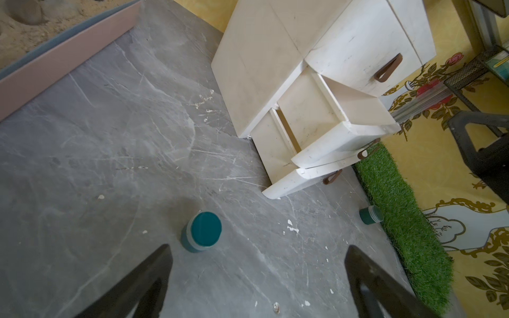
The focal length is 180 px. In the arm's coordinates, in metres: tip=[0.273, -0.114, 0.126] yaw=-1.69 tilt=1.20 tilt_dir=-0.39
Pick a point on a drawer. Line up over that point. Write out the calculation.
Drawer: at (364, 39)
Spot straight below the gripper: (187, 274)
Gap right in the picture ≈ 0.080 m
Gap up in the picture ≈ 0.183 m
Picture right, in the arm's axes = (cos(yaw), sin(yaw)) = (cos(-1.69), sin(-1.69)) = (-0.119, -0.993)
Picture up, in the arm's axes = (-sin(yaw), cos(yaw)) = (0.993, -0.119)
Move = gap right · picture right + gap up · picture up = 0.080 · (-0.119, -0.993) + 0.183 · (0.993, -0.119) = (0.172, -0.101) m
Target = tip + move = (0.273, -0.114) + (0.172, -0.101) = (0.445, -0.215) m
Distance to move = √(0.172² + (-0.101)²) = 0.199 m
Lined up before moving (within 0.02 m)? 0.199 ≥ 0.02, so no
